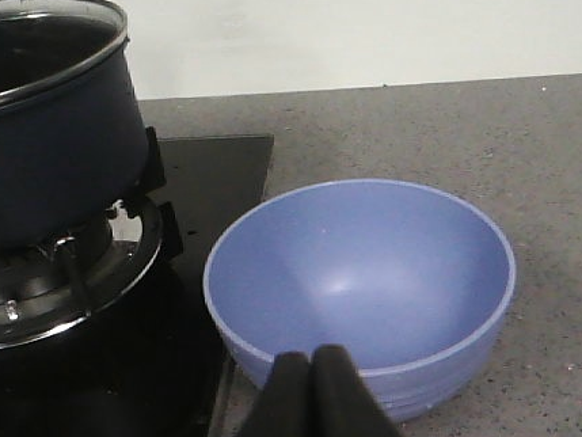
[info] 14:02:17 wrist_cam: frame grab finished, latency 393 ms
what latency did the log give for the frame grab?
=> 393 ms
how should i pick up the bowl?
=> grip it gently by the rim
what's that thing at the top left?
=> a dark pot on a stove burner
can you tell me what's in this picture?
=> a blue bowl sits tilted at the edge of a black stove on a speckled grey counter, with a dark pot on the burner to the left.
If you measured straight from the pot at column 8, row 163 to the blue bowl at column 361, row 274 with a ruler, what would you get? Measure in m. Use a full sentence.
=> A straight line from the pot at column 8, row 163 to the blue bowl at column 361, row 274 would be 0.206 m long.
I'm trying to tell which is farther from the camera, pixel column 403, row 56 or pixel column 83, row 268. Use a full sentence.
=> From the camera's viewpoint, the farther of pixel column 403, row 56 and pixel column 83, row 268 is pixel column 403, row 56.
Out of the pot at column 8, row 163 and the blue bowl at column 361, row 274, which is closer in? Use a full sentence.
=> Comparing how far the pot at column 8, row 163 and the blue bowl at column 361, row 274 are from the camera, the nearer is the pot.
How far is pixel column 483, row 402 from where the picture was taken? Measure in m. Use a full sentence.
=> Pixel column 483, row 402 is at a depth of 0.336 m.
